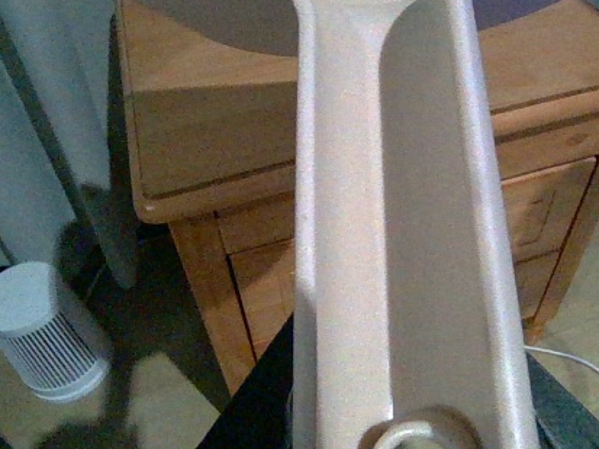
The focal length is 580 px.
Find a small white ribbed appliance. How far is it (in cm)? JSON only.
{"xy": [41, 328], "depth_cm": 73.7}
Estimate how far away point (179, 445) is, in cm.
78.7
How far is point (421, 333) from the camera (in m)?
0.082
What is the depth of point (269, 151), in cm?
45.4
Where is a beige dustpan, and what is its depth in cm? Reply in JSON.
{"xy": [396, 206], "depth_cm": 9.8}
